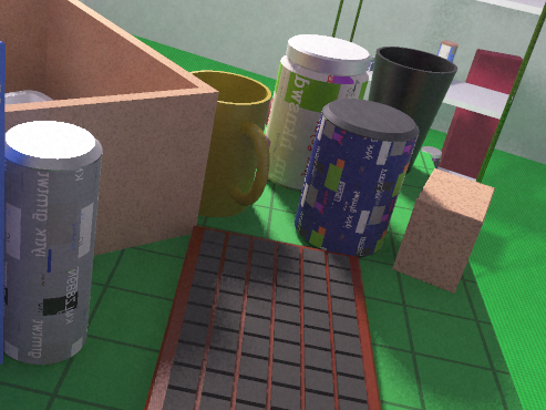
How distant is the spot at pixel (62, 3) from the can at pixel (49, 239)? Tell me briefly. -> ~38.3 centimetres
For the box at pixel (443, 229) and the spot at pixel (259, 204), which is farther from the camera? Answer in a sentence. -> That's the spot at pixel (259, 204).
I'd like to know the distance between the box at pixel (443, 229) and the spot at pixel (35, 62). Tell me briefly. -> Estimated: 44.2 centimetres.
How far from the camera would you say the can at pixel (49, 239) is? Answer in a sentence. -> The depth is 33.2 centimetres.
how far away is the spot at pixel (99, 235) from the camera in this shot
Answer in a sentence. -> The camera is 47.5 centimetres from the spot at pixel (99, 235).
How far away does the spot at pixel (537, 244) sit from the point where this was shot? Tell me briefly. -> Roughly 277.5 centimetres.
what is distance of the spot at pixel (177, 104) to the camera
Tell me briefly. -> Looks like 46.3 centimetres.
Find which of the spot at pixel (339, 252) and the spot at pixel (35, 62) lies farther from the camera. Answer in a sentence. -> The spot at pixel (35, 62) is more distant.
